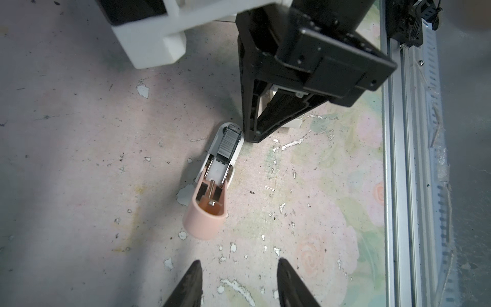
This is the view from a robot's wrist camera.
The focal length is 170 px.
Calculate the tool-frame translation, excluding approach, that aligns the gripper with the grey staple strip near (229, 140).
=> left: 8 millimetres and up: 34 millimetres
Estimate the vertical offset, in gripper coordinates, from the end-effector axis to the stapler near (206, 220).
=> up: 21 millimetres
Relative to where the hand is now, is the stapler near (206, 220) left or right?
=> left
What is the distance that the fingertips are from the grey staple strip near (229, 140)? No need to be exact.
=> 105 millimetres
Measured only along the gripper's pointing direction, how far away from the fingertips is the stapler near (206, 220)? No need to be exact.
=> 11 millimetres
